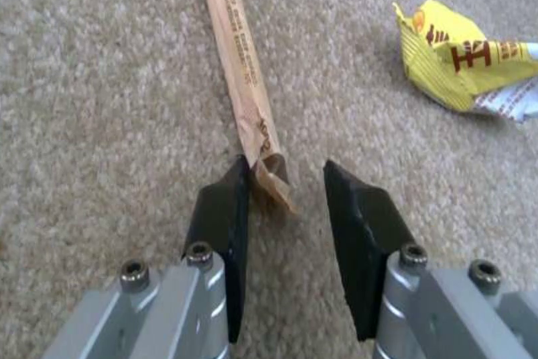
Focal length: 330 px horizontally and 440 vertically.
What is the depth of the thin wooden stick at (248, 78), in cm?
13.8
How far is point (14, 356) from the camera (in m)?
0.084
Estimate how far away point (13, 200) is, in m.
0.100
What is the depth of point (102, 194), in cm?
11.1
